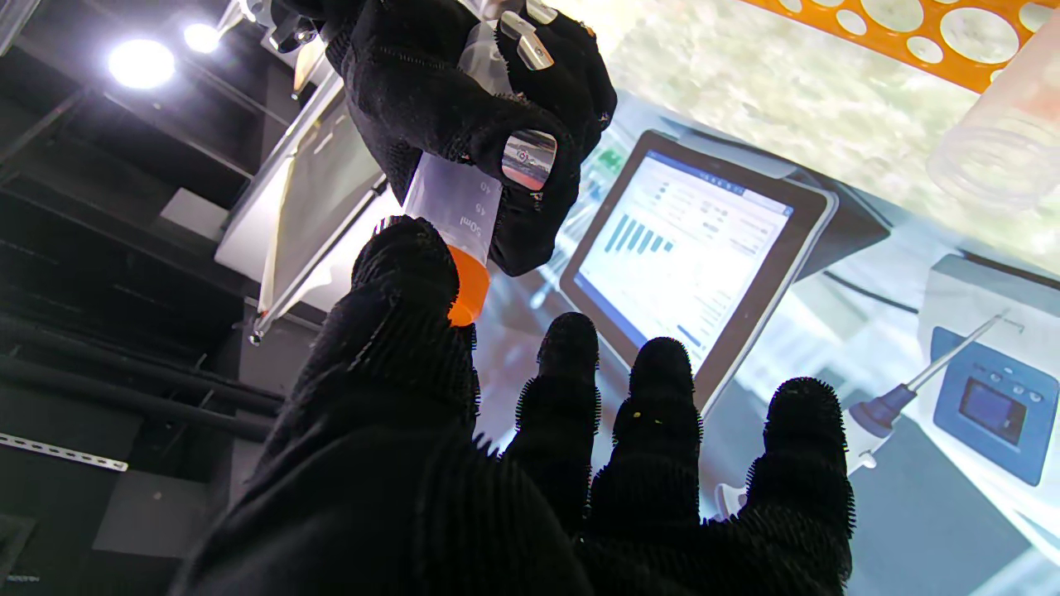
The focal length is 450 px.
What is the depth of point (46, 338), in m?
2.360
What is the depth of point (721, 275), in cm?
68.8
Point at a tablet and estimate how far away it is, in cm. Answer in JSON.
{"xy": [705, 228], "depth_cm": 74.4}
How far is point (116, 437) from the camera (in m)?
2.168
